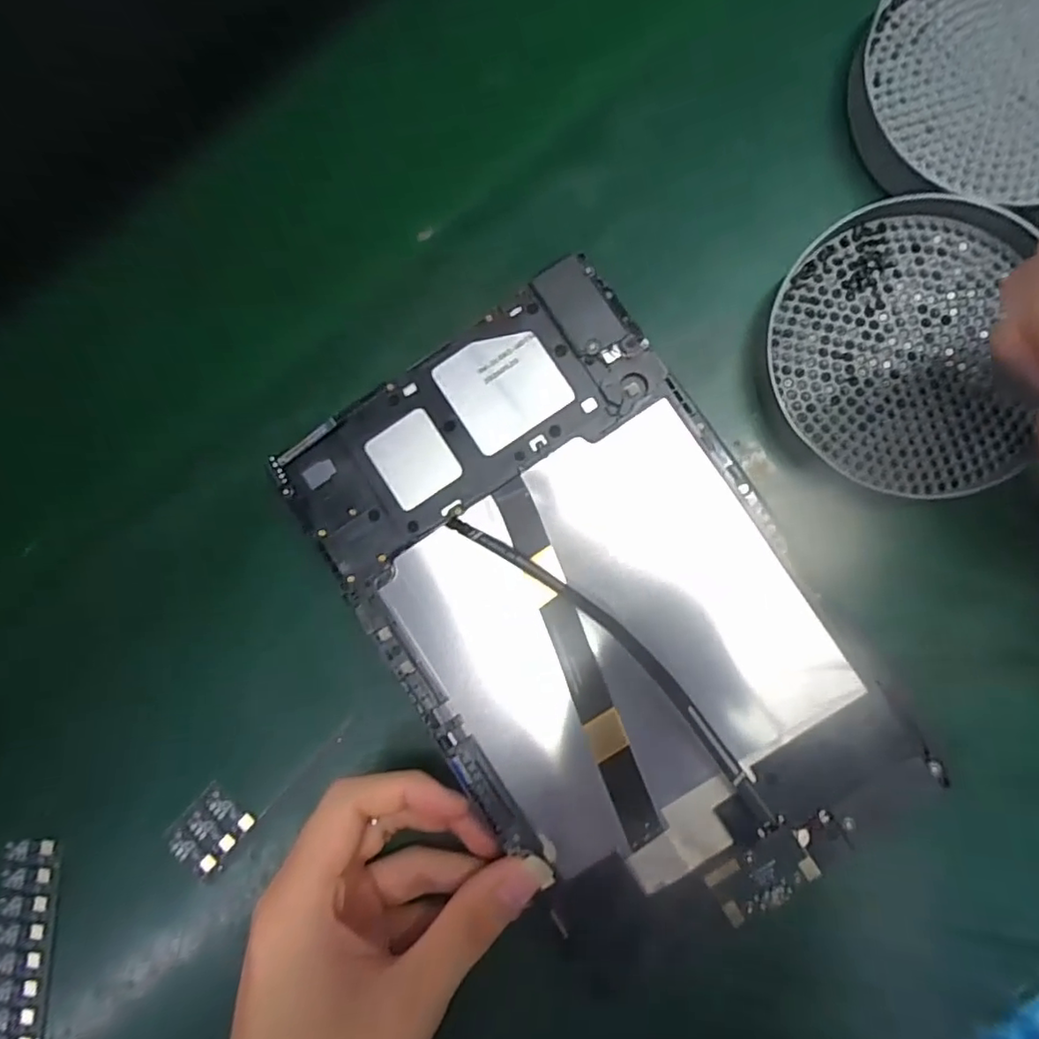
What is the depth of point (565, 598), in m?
0.215
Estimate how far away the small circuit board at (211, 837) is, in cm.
26.8
